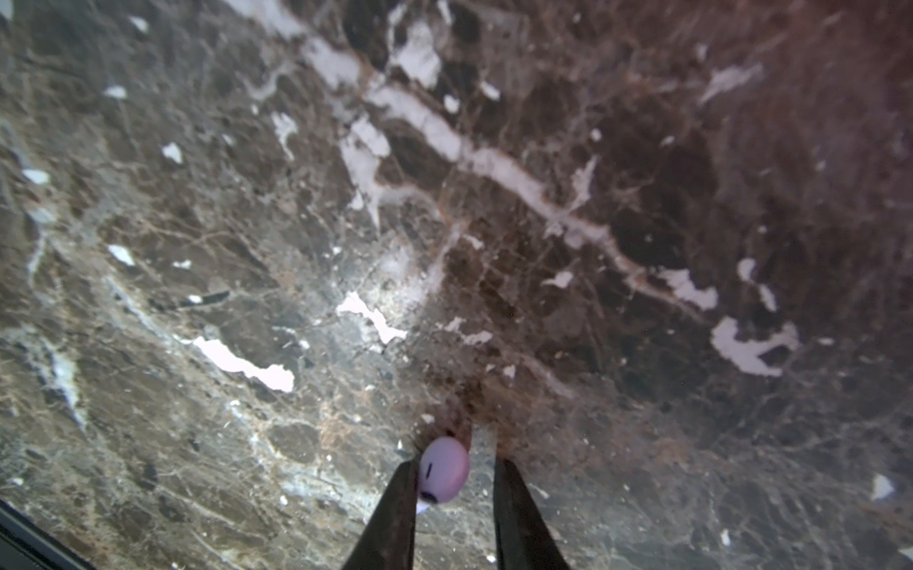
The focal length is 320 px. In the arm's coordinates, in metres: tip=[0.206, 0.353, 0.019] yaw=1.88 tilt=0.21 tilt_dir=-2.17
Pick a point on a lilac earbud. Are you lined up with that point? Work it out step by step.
Lilac earbud: at (445, 458)
Where the gripper would land: (449, 478)
Gap right in the picture ≈ -0.001 m
Gap up in the picture ≈ 0.008 m
Picture right, in the arm's axes = (cos(yaw), sin(yaw)) = (cos(1.88), sin(1.88)) = (-0.304, 0.953)
Picture up, in the arm's axes = (-sin(yaw), cos(yaw)) = (-0.953, -0.304)
Move = gap right × picture right + gap up × picture up = -0.001 × (-0.304, 0.953) + 0.008 × (-0.953, -0.304) = (-0.007, -0.003) m
Goal = tip + move = (0.206, 0.353) + (-0.007, -0.003) = (0.199, 0.350) m
Length of the move = √((-0.007)² + (-0.003)²) = 0.008 m
Lined up (within 0.02 m)? 0.008 < 0.02, so yes
